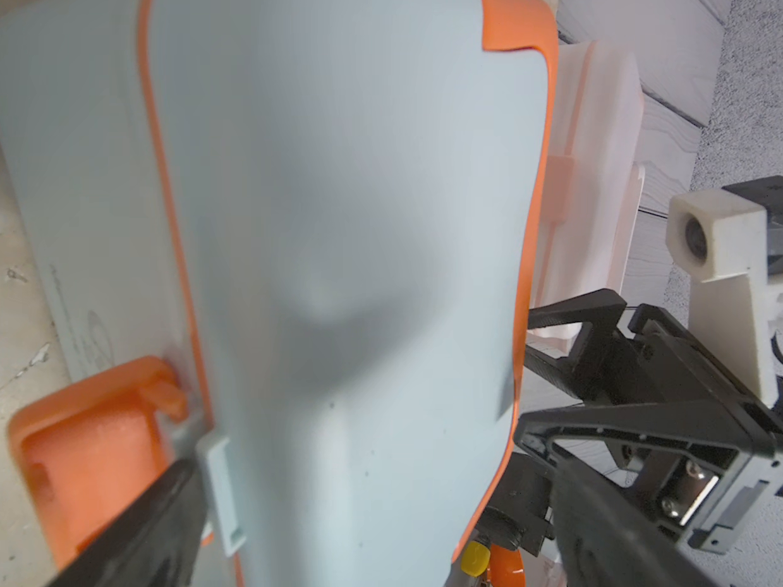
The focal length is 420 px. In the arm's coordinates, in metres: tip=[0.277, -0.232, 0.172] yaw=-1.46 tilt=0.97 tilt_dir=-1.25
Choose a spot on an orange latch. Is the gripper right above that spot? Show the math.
Orange latch: at (86, 442)
Going straight down, the gripper lands at: (353, 465)
Error right in the image ~ -0.036 m
Error up in the image ~ 0.010 m
Image right, in the arm's axes = (cos(yaw), sin(yaw)) = (cos(-1.46), sin(-1.46)) = (0.111, -0.994)
Image up, in the arm's axes = (-sin(yaw), cos(yaw)) = (0.994, 0.111)
Move = error right * image right + error up * image up = -0.036 * (0.111, -0.994) + 0.010 * (0.994, 0.111) = (0.006, 0.037) m
Goal = tip + move = (0.277, -0.232) + (0.006, 0.037) = (0.283, -0.195) m
Distance to move = sqrt(0.006**2 + 0.037**2) = 0.037 m
Lined up (within 0.02 m)? 0.037 >= 0.02, so no
